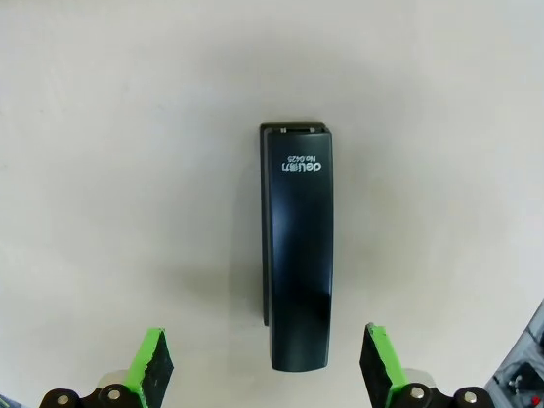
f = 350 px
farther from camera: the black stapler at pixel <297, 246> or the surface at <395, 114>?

the surface at <395, 114>

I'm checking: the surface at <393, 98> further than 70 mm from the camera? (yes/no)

yes

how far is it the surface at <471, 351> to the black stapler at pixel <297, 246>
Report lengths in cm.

20.2 cm

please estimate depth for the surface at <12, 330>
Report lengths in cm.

20.7 cm

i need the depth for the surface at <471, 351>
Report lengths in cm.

23.7 cm

